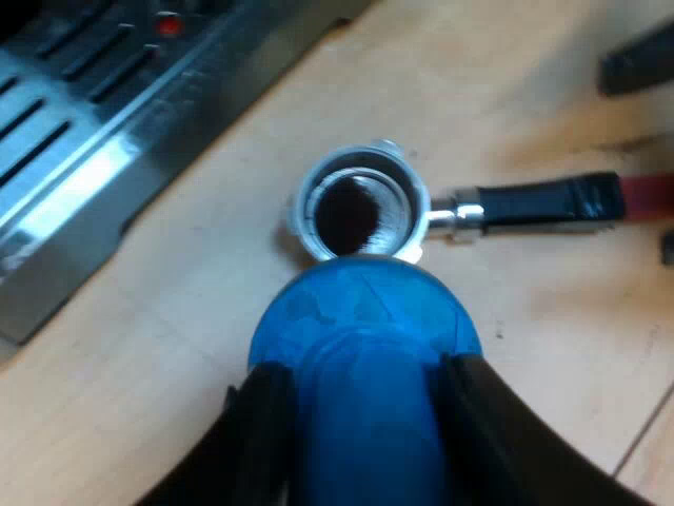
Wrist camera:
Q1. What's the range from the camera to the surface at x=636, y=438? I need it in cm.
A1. 30.8

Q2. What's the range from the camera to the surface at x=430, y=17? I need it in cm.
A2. 37.0

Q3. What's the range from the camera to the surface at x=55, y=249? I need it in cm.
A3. 25.7

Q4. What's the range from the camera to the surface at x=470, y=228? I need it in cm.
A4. 31.1

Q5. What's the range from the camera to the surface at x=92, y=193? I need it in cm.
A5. 26.0

